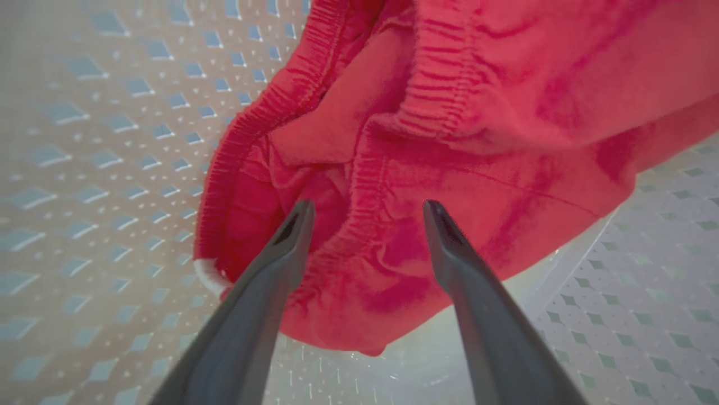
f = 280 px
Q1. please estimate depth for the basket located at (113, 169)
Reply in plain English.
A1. The camera is separated from the basket located at (113, 169) by 7.3 cm.

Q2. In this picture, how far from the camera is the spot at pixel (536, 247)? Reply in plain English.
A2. From where the picture was taken, the spot at pixel (536, 247) is about 12.1 cm away.

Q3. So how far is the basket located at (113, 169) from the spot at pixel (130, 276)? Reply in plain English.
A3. The basket located at (113, 169) and the spot at pixel (130, 276) are 3.8 cm apart.

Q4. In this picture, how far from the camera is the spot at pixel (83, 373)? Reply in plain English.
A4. Measured from the camera, the spot at pixel (83, 373) is 7.2 cm away.

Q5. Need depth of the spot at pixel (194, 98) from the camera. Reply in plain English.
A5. The spot at pixel (194, 98) has a depth from the camera of 8.7 cm.

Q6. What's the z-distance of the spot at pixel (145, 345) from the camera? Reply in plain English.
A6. The depth of the spot at pixel (145, 345) is 9.2 cm.

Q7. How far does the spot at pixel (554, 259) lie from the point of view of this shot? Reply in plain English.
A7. From the viewpoint of this photo, the spot at pixel (554, 259) is 15.5 cm away.

